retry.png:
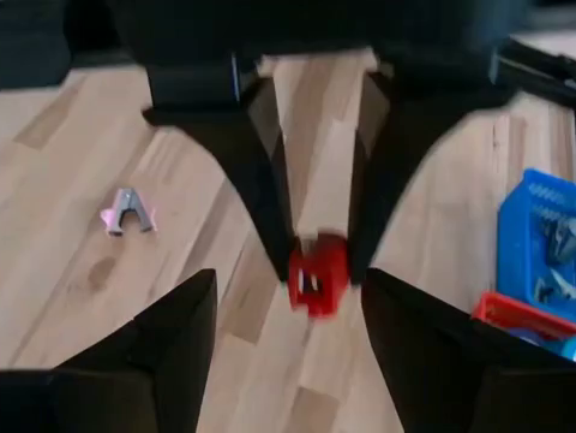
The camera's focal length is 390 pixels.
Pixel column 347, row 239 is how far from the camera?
5.3 in

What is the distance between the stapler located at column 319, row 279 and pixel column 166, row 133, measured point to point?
13.6 in

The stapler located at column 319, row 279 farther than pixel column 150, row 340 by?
2.2 in

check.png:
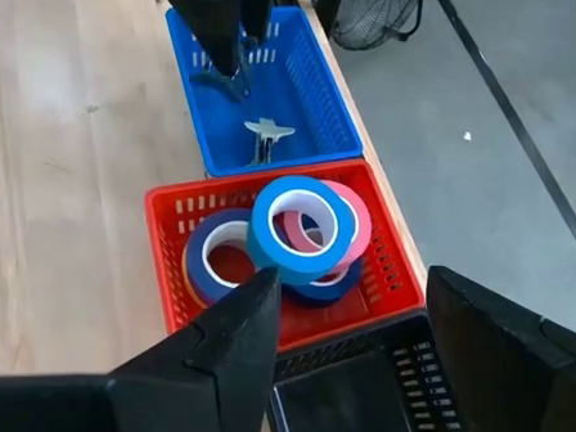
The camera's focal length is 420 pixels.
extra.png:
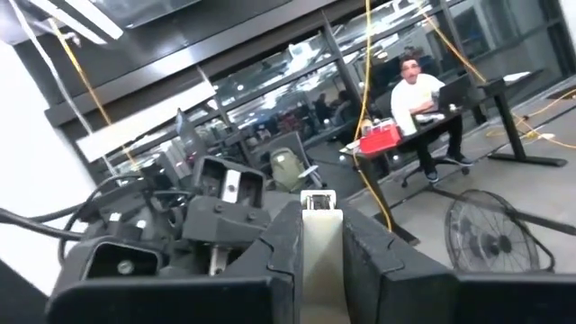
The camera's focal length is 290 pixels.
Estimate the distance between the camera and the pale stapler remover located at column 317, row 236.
3.5 in

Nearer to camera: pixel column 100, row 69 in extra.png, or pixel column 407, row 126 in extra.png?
Pixel column 407, row 126 in extra.png

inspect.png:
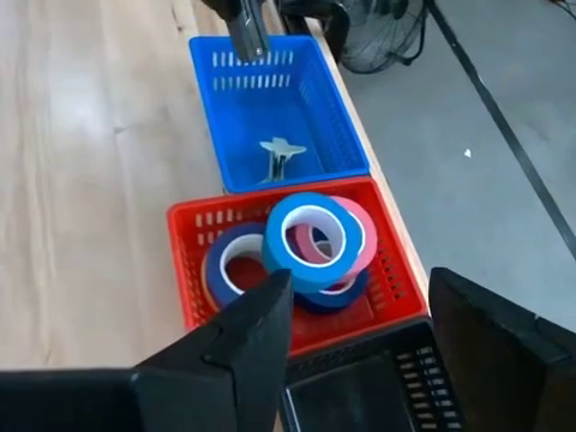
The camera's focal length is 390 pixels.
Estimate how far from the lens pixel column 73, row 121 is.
13.4 in

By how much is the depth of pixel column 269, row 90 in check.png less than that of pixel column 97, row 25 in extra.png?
93.4 in

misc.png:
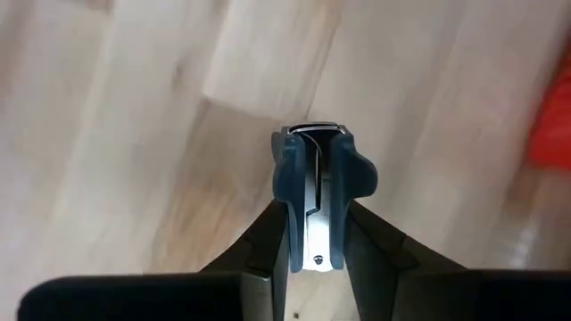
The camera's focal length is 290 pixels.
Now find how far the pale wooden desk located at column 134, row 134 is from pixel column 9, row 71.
2.2 in

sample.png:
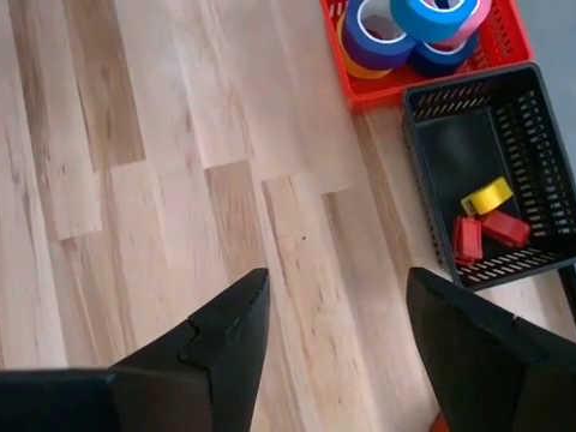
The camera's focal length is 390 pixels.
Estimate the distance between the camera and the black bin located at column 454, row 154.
13.0 in

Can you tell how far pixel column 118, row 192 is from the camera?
12.7 in

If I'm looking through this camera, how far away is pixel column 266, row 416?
11.8 in

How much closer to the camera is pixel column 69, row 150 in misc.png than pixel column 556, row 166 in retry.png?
15.6 in

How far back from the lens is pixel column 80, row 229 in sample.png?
12.5 in

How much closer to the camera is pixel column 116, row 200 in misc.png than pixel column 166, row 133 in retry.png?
11.5 in

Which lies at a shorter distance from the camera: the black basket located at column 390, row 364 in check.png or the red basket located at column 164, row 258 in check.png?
The red basket

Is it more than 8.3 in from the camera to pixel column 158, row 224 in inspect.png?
Yes

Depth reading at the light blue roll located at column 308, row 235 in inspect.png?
10.2 in

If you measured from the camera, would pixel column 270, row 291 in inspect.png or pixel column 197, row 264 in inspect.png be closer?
Pixel column 270, row 291 in inspect.png

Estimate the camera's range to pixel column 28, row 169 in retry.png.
14.2 in

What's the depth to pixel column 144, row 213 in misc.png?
4.8 in

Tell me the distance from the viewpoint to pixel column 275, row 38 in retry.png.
3.2 in

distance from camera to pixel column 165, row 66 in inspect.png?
15.2 in

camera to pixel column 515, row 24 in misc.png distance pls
4.7 in

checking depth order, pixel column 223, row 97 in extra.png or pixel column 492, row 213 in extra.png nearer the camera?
Pixel column 492, row 213 in extra.png

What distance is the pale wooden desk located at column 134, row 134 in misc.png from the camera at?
4.7 in

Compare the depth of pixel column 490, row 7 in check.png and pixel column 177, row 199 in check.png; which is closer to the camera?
Pixel column 177, row 199 in check.png

